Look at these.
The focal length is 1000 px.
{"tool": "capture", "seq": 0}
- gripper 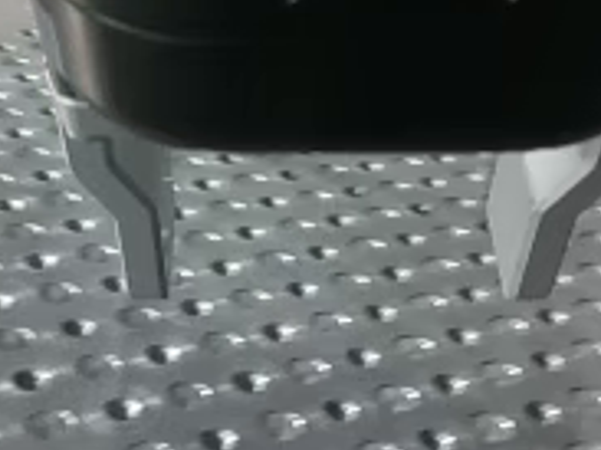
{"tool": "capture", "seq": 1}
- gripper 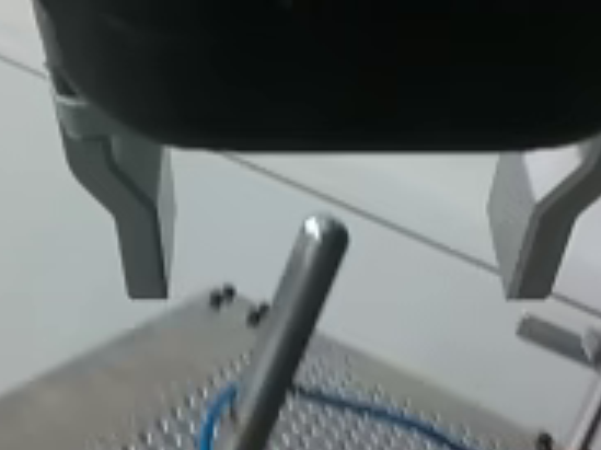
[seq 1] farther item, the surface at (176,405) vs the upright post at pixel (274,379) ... surface at (176,405)
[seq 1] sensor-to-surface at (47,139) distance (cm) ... 125.8
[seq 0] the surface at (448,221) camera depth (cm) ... 28.7
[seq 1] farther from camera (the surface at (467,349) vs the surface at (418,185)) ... surface at (418,185)
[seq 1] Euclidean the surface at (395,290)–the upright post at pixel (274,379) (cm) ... 92.3
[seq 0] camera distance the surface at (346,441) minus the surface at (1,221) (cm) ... -5.1
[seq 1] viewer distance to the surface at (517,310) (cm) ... 111.9
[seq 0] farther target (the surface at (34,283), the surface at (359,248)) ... surface at (359,248)
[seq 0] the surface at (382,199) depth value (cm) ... 29.3
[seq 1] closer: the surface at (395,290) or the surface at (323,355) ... surface at (323,355)
